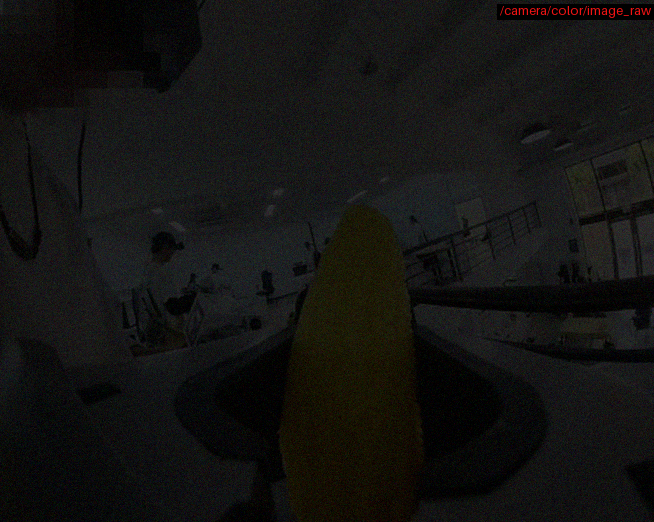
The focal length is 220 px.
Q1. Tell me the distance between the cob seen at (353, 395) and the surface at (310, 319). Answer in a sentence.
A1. The 3D distance between the cob seen at (353, 395) and the surface at (310, 319) comes to 3.3 centimeters.

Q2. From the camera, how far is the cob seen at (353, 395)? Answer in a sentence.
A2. The cob seen at (353, 395) sits 7.3 centimeters from the camera.

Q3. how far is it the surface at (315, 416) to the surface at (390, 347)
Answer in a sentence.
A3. Between the surface at (315, 416) and the surface at (390, 347), the distance is 3.7 centimeters.

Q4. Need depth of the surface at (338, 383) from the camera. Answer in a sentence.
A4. The camera is separated from the surface at (338, 383) by 7.5 centimeters.

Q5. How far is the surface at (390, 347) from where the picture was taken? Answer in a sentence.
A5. Judging by eye, the surface at (390, 347) is 8.1 centimeters from the camera.

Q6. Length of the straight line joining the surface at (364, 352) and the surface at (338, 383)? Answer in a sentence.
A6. The estimated distance from the surface at (338, 383) to the surface at (364, 352) is 1.4 centimeters.

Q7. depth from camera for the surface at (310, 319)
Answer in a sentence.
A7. The distance from the camera to the surface at (310, 319) comes out to 9.1 centimeters.

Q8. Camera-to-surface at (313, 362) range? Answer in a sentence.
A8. The surface at (313, 362) appears at a camera distance of 8.1 centimeters.

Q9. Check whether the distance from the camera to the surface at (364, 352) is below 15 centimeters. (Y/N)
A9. Y

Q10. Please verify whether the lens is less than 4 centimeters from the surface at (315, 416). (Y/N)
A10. N

